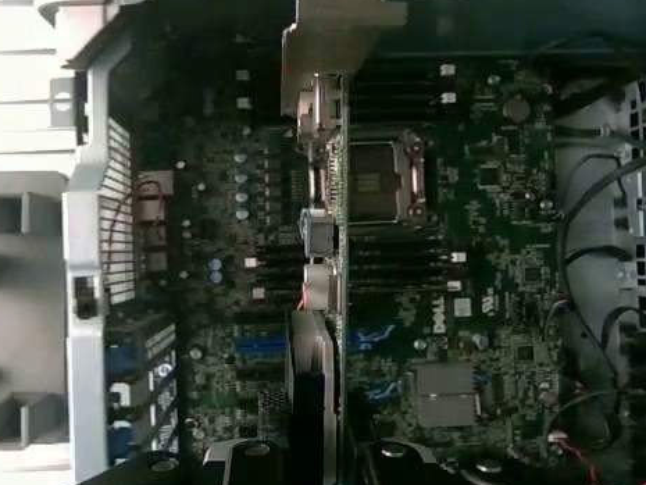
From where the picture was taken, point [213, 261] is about 15.3 inches away.
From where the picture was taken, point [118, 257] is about 12.8 inches away.
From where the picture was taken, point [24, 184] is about 15.9 inches away.
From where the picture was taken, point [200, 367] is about 15.6 inches away.
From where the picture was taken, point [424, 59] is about 16.0 inches away.
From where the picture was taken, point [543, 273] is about 16.4 inches away.
